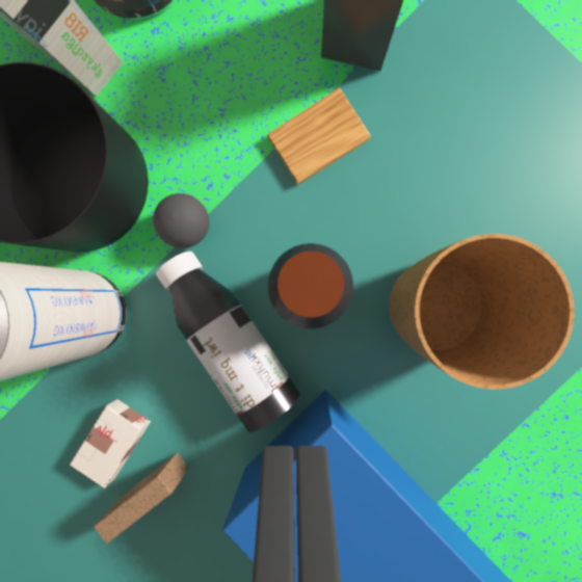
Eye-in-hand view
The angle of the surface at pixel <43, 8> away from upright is 0 degrees.
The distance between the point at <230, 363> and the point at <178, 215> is 10.6 centimetres.
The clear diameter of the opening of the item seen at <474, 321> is 7.7 centimetres.
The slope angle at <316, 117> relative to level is 0 degrees.
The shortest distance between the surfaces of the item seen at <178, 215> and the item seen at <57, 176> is 2.0 centimetres.
